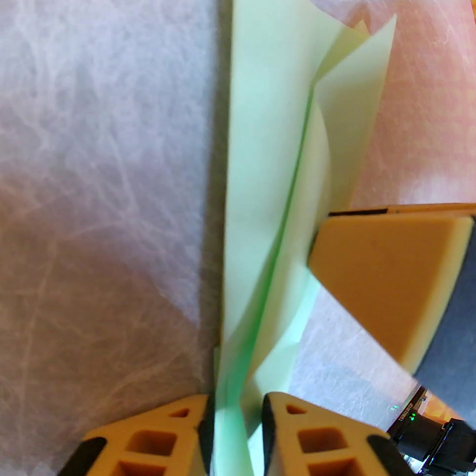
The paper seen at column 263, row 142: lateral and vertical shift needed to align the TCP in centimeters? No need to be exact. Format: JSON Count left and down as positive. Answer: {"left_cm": -2, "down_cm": -7}
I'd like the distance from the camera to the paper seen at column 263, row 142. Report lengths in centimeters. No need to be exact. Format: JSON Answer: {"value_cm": 8}
